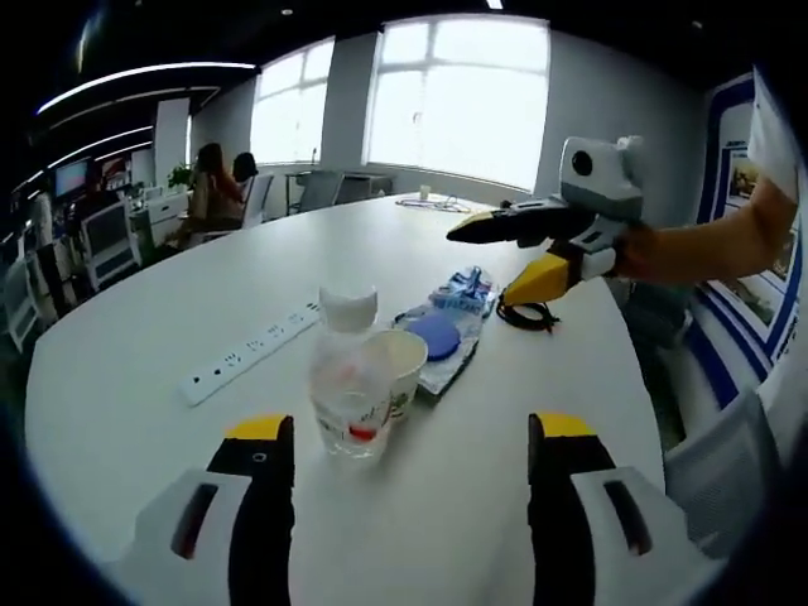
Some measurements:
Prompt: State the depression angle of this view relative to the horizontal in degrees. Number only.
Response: 31

